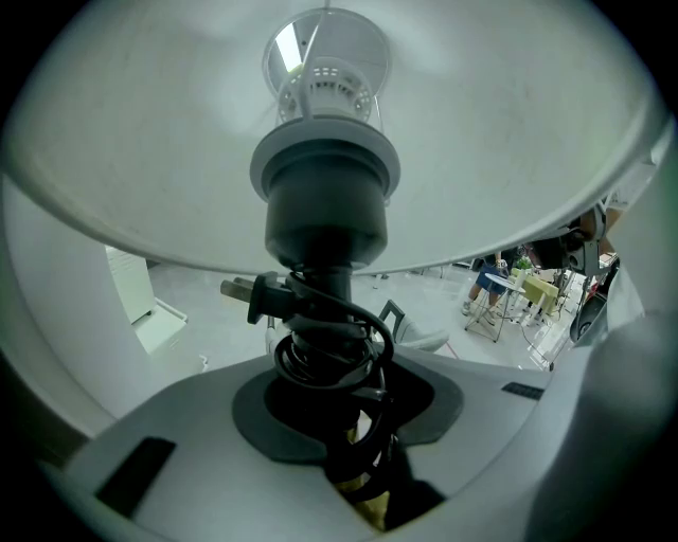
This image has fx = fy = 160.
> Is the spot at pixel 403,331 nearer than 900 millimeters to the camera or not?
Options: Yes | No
Yes
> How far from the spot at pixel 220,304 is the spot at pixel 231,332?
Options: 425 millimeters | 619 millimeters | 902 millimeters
425 millimeters
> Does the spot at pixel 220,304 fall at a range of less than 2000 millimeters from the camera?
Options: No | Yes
Yes
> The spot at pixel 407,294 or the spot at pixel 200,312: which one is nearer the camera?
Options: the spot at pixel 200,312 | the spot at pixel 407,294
the spot at pixel 200,312
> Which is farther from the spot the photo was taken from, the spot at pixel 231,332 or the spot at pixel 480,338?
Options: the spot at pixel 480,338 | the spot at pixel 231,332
the spot at pixel 480,338
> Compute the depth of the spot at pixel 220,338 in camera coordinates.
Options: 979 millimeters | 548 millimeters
979 millimeters
